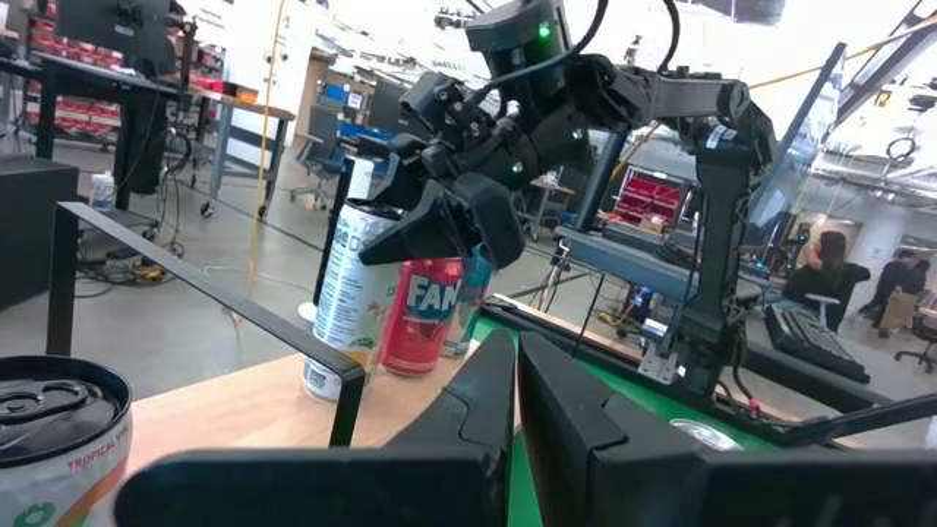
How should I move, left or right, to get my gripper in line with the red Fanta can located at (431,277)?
Left!
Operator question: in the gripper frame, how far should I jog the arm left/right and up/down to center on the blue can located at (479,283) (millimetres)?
The sideways and vertical offset from the gripper's axis to the blue can located at (479,283) is 4 mm to the left and 134 mm down.
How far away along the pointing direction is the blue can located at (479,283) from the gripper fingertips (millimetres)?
Still 378 mm.
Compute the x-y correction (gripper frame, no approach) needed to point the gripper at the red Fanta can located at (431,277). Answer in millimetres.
Move the gripper 48 mm to the left and 96 mm down.
